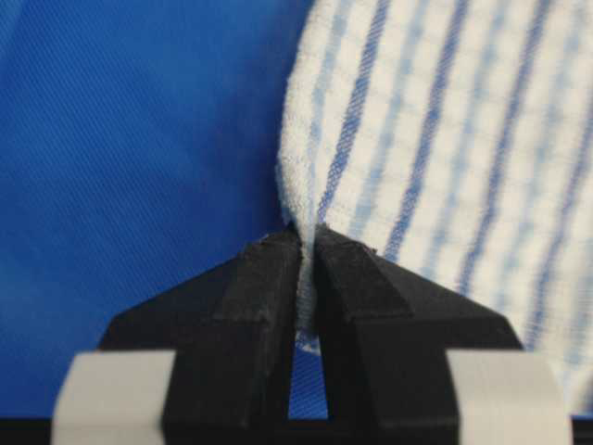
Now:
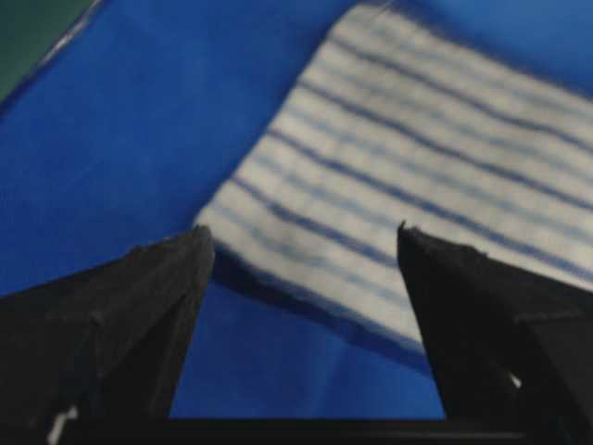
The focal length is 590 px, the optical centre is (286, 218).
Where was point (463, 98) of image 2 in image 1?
out of view
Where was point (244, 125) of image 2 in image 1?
out of view
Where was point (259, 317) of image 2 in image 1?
out of view
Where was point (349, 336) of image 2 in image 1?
out of view
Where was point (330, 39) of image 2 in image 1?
out of view
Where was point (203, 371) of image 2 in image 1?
out of view
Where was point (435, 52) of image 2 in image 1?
out of view
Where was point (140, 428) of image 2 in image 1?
on the gripper
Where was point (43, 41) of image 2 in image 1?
out of view
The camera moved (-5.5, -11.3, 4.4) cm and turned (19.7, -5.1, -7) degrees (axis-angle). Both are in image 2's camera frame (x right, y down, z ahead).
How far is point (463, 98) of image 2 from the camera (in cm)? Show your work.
Match in image 1: out of view, so can't triangulate
Estimated depth ≈ 24.7 cm
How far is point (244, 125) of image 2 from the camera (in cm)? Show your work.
Match in image 1: out of view, so can't triangulate
Estimated depth ≈ 24.1 cm
